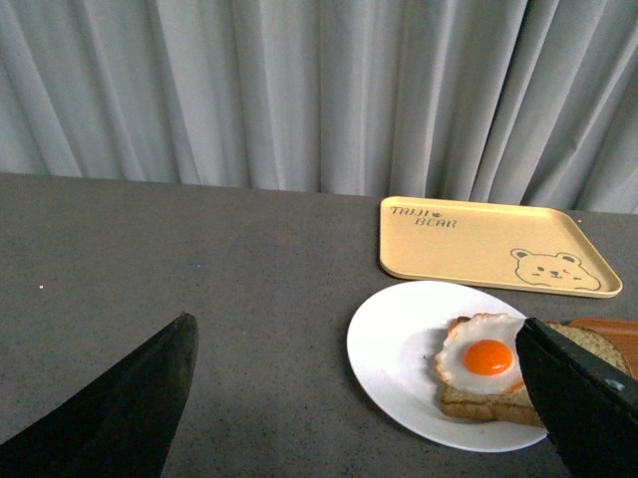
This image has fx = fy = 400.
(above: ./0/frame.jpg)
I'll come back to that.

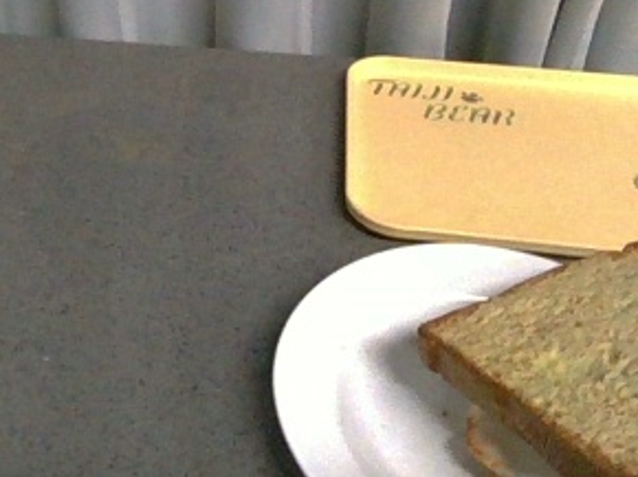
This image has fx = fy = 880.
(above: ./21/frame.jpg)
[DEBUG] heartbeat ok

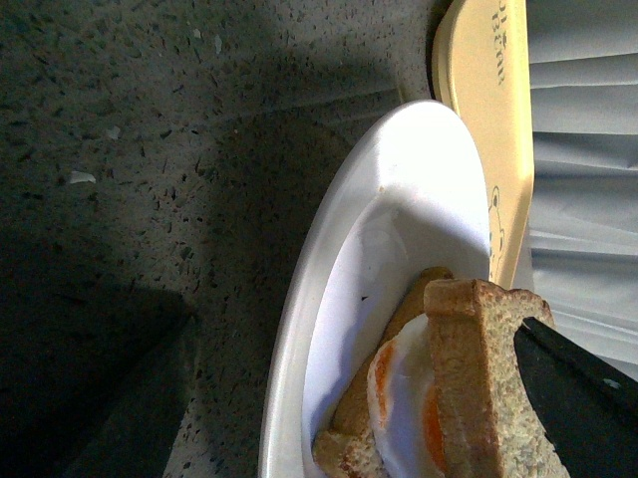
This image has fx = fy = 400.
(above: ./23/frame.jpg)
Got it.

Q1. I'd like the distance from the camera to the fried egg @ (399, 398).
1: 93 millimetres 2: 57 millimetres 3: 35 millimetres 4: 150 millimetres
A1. 4

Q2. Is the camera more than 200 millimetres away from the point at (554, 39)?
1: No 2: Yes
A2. 2

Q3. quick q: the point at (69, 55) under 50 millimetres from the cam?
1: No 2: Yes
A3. 1

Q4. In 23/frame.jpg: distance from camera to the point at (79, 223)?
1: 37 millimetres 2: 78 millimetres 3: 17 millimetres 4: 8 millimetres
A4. 2

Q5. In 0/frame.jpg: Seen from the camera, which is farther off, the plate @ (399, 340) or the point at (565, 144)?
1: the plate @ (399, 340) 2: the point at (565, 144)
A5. 2

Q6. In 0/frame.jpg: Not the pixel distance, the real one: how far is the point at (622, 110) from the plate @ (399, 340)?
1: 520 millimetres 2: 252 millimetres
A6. 1

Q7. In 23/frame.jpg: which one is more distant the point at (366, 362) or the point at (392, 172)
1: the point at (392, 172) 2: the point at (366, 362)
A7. 2

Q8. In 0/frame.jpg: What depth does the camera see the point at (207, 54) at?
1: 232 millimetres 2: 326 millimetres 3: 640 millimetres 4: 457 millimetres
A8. 3

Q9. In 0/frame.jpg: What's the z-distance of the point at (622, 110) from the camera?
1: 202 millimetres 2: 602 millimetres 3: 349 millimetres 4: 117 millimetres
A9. 2

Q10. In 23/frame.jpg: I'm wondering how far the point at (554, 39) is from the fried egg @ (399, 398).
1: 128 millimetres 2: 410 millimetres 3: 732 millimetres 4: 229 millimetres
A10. 2

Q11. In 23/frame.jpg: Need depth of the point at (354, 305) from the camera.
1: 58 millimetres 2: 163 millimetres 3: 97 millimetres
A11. 2

